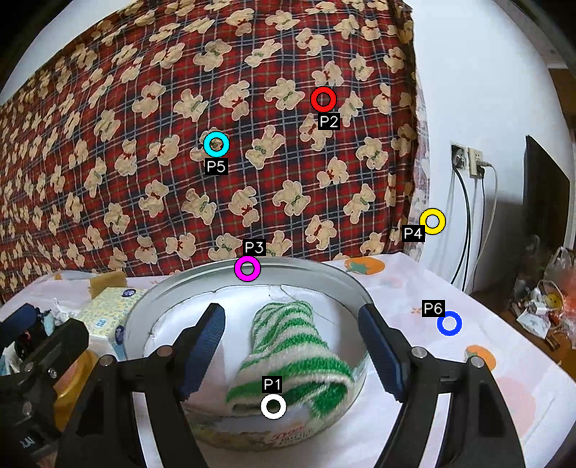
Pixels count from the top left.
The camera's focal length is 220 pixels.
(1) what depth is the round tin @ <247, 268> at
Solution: 350 millimeters
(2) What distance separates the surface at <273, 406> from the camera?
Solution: 93 millimeters
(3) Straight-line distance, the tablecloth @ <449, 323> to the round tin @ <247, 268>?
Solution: 322 millimeters
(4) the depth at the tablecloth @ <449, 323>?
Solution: 240 millimeters
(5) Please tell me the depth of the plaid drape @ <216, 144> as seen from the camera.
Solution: 357 millimeters
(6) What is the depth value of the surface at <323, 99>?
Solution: 362 millimeters
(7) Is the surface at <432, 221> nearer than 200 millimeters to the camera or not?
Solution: no
